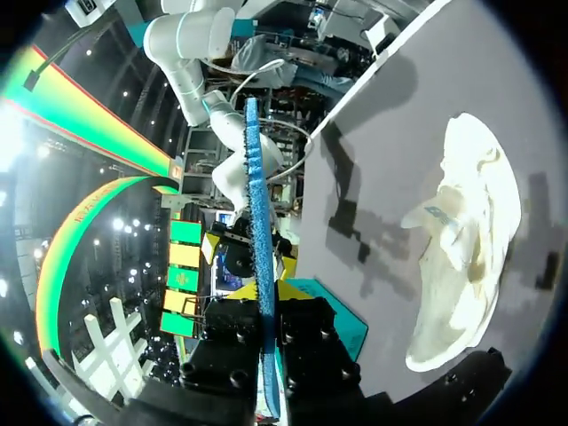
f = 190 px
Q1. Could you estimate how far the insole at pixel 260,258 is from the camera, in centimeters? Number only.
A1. 8.1

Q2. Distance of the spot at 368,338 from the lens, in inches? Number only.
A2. 12.3

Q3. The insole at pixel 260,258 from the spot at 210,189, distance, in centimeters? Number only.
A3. 232.2

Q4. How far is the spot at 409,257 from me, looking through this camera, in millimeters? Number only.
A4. 264

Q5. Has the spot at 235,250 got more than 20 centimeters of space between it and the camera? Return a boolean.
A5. True

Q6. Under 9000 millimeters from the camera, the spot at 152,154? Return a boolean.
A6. True

